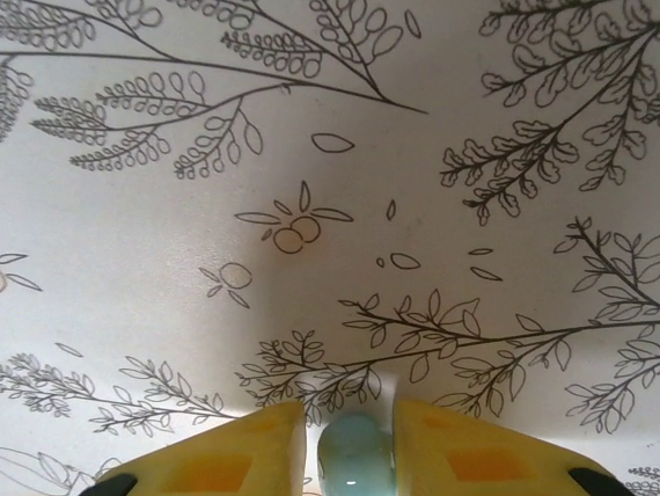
The surface at (332, 385) lies at roughly 9.2 centimetres from the camera.
The depth of the surface at (214, 411) exceeds that of the surface at (261, 110) by 3.0 centimetres.
The vector from the surface at (344, 35) to the surface at (445, 106) has a length of 1.8 centimetres.
Between the surface at (339, 385) and the surface at (445, 106), the greater distance from the camera belongs to the surface at (339, 385).
Between the surface at (410, 347) and the surface at (344, 35), the one that comes first in depth is the surface at (344, 35).
Measured point to point, the surface at (261, 110) and the surface at (410, 347) are 5.0 centimetres apart.
